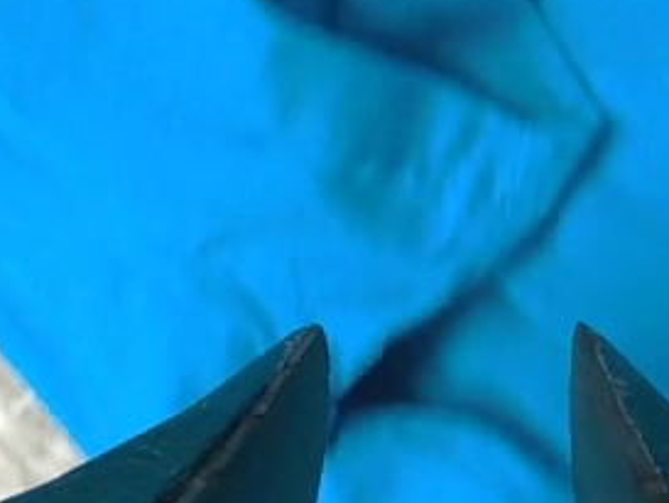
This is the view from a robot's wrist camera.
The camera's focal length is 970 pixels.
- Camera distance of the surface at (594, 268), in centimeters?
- around 17.6 centimeters
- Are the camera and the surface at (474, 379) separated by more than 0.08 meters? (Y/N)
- Y
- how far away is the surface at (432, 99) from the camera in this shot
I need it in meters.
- around 0.170 meters
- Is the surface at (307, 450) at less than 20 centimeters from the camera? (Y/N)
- Y
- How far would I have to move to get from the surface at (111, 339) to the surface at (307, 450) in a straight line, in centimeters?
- around 12.6 centimeters
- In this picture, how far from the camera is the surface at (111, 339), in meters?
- around 0.249 meters
